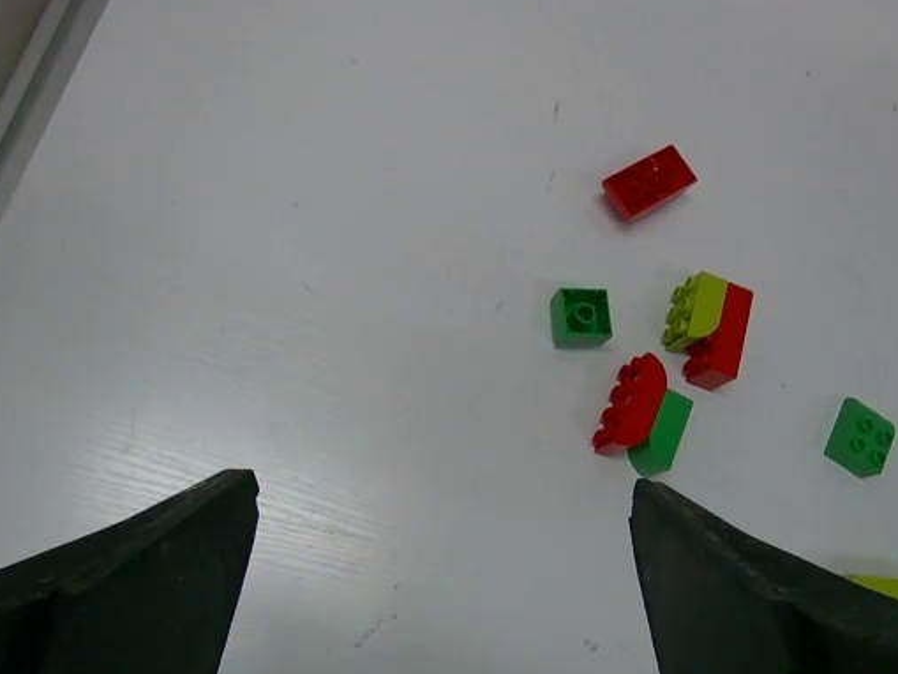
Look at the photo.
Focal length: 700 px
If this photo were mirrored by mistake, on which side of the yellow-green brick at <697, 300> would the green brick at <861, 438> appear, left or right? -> left
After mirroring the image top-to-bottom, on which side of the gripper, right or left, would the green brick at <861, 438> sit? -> right
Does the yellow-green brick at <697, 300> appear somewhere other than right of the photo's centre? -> no
